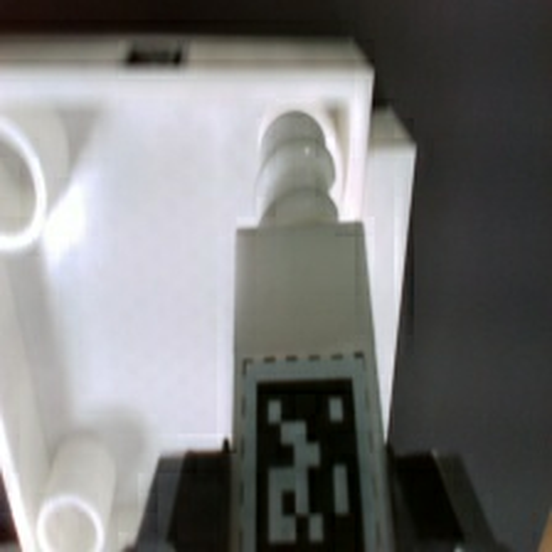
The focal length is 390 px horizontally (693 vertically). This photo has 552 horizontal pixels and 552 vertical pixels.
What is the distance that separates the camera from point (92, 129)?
16.6 centimetres

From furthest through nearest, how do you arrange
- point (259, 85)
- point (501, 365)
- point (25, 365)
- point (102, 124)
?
point (501, 365)
point (25, 365)
point (102, 124)
point (259, 85)

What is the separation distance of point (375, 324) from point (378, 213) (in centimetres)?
3.1

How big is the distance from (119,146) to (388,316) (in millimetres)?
127

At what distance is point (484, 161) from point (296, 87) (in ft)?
0.348

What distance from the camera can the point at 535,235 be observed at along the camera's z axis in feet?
0.686

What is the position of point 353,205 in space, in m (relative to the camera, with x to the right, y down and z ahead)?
(0.030, -0.015, 0.159)

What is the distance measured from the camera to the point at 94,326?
193 mm

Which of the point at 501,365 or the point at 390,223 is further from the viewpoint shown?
the point at 501,365

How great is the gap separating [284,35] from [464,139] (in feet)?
0.303

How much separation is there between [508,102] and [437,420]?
11.2cm

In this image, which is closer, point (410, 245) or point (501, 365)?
point (410, 245)

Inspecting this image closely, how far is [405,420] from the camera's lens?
9.36 inches

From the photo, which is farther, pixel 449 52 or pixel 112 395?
pixel 112 395

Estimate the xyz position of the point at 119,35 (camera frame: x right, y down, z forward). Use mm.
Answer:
(-65, -54, 158)

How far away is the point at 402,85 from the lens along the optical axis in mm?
178

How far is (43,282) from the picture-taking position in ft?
0.602

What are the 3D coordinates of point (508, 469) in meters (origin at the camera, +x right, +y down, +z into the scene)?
(0.153, 0.074, 0.261)

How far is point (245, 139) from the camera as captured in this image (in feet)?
0.573

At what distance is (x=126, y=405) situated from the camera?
0.688ft

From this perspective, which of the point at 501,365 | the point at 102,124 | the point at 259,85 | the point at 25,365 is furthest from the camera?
the point at 501,365

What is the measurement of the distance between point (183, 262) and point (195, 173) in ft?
0.089

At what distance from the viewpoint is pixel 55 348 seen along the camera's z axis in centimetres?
19.5
